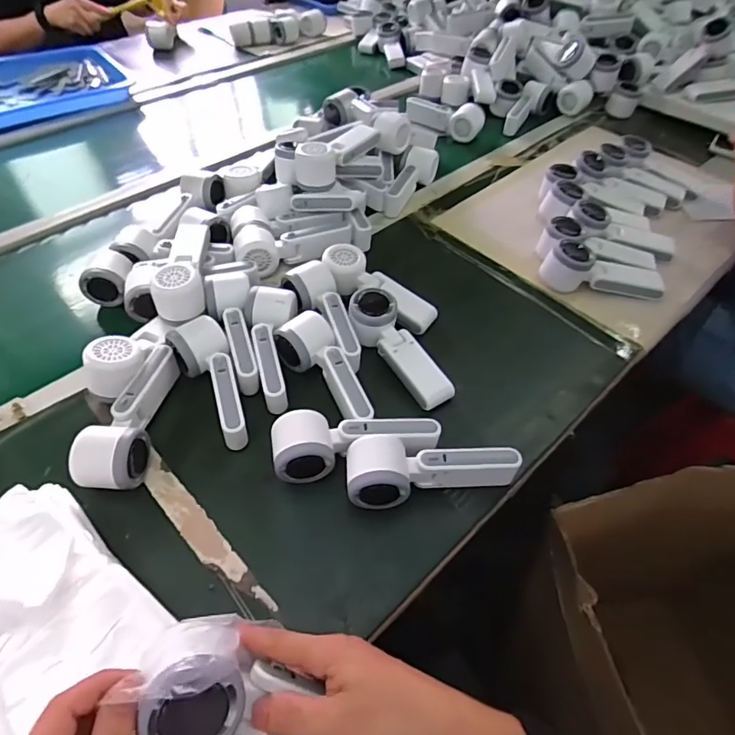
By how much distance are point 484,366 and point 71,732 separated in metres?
0.520

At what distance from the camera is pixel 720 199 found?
30.34 inches

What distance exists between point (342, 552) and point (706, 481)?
0.636 meters

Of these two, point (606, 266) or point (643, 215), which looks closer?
point (606, 266)

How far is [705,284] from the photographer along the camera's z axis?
717 mm

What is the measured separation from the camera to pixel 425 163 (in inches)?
33.13

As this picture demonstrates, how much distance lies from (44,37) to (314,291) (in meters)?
1.261

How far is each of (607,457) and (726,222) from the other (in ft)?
1.884

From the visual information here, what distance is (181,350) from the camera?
1.827 feet

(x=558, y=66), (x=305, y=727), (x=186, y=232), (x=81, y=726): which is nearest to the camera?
(x=81, y=726)

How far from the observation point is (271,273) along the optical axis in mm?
694

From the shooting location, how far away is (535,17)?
3.611ft

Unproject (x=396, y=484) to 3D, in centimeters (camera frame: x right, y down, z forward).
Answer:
(2.7, 11.0, 46.6)

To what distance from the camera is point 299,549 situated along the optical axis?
47.4 cm

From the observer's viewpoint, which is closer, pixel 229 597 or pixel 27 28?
pixel 229 597

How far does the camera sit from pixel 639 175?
849 millimetres

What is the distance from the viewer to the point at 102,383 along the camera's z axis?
531 mm

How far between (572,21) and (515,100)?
275mm

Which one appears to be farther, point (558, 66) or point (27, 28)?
point (27, 28)

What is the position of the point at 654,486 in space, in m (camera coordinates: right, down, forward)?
(0.532, 0.220, 0.927)

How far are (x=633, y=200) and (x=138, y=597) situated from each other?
2.771ft

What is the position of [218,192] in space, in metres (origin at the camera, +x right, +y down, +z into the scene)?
(-0.238, -0.279, 0.796)

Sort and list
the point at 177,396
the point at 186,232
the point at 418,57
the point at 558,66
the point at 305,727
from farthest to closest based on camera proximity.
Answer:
the point at 418,57 → the point at 558,66 → the point at 186,232 → the point at 177,396 → the point at 305,727
